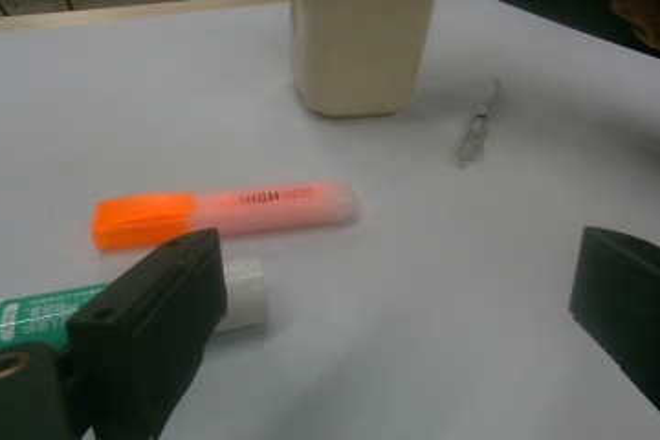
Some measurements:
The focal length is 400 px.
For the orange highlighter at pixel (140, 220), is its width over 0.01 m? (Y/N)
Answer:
Y
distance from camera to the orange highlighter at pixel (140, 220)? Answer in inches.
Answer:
6.9 in
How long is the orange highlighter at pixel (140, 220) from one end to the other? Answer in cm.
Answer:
12.1 cm
